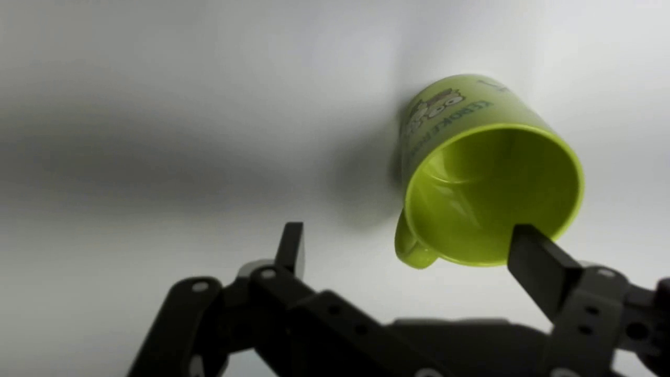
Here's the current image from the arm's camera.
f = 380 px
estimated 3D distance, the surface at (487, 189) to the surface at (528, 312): 17.8 centimeters
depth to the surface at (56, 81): 28.0 centimeters
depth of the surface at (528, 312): 36.2 centimeters
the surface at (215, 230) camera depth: 34.2 centimeters
